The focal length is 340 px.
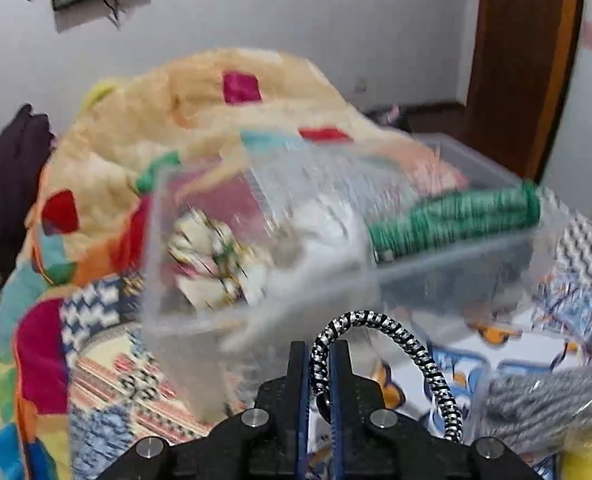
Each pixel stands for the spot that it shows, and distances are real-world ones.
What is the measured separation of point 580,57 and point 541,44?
0.75 metres

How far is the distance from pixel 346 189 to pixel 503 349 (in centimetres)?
21.9

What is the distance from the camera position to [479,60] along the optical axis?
176.4cm

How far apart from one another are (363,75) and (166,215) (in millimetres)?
1822

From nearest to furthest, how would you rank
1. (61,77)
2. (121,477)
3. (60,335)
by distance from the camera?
(121,477), (60,335), (61,77)

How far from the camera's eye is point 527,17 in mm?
1287

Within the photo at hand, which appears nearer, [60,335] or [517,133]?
[60,335]

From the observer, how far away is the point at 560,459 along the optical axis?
0.11 meters

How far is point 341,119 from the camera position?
0.70 metres

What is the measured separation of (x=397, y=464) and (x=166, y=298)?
0.12 metres

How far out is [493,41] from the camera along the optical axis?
1.59 metres

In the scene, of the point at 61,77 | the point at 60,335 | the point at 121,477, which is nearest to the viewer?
the point at 121,477

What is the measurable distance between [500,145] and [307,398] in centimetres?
217.2

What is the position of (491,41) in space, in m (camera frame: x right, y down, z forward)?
(1.170, -1.269, 1.604)

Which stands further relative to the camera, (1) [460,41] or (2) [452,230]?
(1) [460,41]

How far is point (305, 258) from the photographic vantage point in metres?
0.15

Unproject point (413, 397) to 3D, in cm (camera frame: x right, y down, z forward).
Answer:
(6.3, 8.4, 16.2)

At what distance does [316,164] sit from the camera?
35.9cm

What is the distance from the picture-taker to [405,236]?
185 millimetres

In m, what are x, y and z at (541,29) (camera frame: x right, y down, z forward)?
(1.295, -1.202, 1.237)

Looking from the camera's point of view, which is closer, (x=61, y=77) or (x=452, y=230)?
(x=452, y=230)

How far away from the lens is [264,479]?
0.201 ft

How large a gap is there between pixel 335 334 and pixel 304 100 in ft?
2.33
